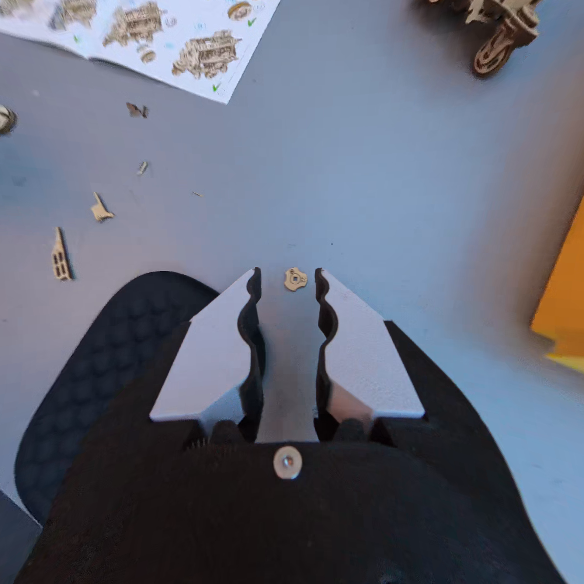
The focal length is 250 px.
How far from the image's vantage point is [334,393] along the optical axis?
0.070 metres

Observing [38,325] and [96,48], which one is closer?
[38,325]

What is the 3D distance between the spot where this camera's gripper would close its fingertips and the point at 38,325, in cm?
21.0

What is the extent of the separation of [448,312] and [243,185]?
0.574 feet

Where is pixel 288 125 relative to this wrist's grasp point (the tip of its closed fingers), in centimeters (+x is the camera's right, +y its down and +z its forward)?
(-0.1, -12.0, 4.3)

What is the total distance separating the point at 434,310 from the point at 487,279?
0.132ft

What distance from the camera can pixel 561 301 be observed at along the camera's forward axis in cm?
13.7

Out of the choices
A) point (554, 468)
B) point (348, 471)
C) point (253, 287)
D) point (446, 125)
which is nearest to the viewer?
point (348, 471)

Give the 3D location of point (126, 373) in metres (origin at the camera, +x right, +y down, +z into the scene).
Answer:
(-0.110, 0.054, 0.162)

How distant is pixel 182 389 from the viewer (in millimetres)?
69

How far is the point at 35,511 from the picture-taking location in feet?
0.510

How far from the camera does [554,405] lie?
0.146m

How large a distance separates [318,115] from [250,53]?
0.086 meters

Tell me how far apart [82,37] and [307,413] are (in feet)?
1.256

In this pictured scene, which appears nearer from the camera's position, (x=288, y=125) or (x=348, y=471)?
(x=348, y=471)

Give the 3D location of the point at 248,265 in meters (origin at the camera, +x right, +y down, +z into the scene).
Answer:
(-0.032, -0.019, 0.183)

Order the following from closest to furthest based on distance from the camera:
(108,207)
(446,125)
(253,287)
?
(253,287) → (446,125) → (108,207)

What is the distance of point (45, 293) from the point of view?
0.200m

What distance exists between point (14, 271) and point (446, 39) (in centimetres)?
39.6

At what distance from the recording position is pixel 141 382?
71mm

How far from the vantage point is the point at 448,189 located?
0.570ft

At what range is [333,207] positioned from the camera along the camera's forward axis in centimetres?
18.2

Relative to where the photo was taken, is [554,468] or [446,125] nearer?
[554,468]

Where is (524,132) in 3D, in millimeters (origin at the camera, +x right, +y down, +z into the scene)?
(164, -113, 173)

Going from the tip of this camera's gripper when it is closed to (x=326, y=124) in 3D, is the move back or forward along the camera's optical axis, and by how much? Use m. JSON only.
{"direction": "forward", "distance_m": 0.039}

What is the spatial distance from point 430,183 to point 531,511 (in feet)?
0.683

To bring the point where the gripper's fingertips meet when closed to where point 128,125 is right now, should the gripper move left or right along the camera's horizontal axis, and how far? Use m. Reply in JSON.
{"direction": "left", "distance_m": 0.141}
